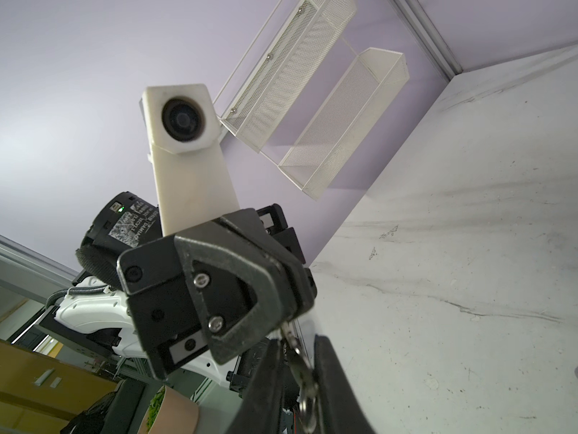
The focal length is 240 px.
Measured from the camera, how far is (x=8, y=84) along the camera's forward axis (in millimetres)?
501

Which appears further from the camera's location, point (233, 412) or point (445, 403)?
point (233, 412)

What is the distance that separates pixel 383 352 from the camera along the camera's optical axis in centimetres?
37.8

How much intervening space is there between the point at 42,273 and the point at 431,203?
916 millimetres

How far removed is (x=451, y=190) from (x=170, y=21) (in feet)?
2.121

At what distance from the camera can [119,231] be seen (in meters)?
0.191

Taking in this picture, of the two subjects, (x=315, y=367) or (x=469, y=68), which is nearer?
(x=315, y=367)

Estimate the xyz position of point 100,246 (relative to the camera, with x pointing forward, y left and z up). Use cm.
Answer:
(18.8, 14.1, -2.0)

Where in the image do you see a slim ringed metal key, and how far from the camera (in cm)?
(300, 362), 8.4 cm

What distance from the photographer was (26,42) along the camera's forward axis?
19.11 inches

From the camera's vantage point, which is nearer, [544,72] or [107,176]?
[544,72]

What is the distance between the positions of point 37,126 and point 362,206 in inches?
29.80

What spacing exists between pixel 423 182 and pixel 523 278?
25.7cm

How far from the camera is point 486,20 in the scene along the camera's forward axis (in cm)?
48.8

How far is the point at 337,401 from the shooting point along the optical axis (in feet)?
0.208

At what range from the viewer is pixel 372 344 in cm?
40.3

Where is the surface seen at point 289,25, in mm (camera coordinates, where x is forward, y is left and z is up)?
(528, -1, 397)

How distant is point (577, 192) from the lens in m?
0.282
